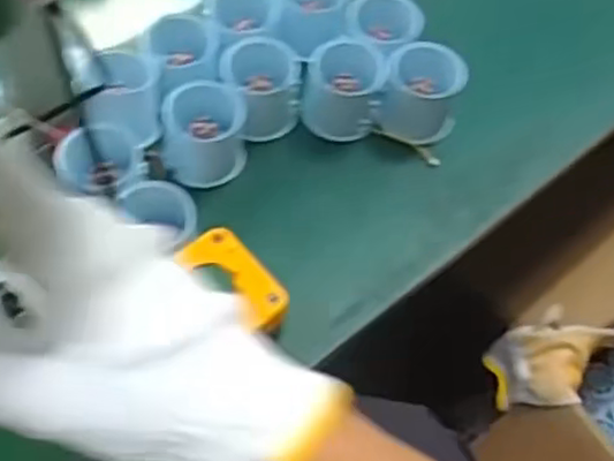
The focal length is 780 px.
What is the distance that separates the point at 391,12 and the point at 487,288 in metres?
0.65

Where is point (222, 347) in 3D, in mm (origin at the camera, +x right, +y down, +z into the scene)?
(-33, 46, 302)

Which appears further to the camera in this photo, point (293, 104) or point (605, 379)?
point (605, 379)

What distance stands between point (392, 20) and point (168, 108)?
186 mm

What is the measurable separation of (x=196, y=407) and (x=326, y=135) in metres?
0.33

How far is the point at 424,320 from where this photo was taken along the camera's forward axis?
44.94 inches

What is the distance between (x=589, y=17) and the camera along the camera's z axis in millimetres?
793

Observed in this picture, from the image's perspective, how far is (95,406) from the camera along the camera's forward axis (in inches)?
11.19

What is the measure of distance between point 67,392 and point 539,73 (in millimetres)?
667

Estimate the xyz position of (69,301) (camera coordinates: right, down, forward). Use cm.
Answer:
(-9.0, 2.7, 29.1)

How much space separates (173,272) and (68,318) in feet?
0.15

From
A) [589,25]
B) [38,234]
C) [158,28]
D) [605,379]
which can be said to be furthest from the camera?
[605,379]

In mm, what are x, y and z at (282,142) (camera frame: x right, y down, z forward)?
(-18, -65, 579)

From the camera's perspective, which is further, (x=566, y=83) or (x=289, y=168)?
(x=566, y=83)

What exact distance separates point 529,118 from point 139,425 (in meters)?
0.64

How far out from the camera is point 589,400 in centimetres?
112.8

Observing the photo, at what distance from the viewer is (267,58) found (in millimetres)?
561

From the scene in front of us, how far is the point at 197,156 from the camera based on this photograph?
0.53 metres

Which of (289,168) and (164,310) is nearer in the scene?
(164,310)

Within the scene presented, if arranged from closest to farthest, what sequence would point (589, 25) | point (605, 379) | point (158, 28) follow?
point (158, 28) → point (589, 25) → point (605, 379)

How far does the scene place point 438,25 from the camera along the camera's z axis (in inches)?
35.27

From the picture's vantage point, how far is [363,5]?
584 mm

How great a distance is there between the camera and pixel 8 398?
0.28 meters
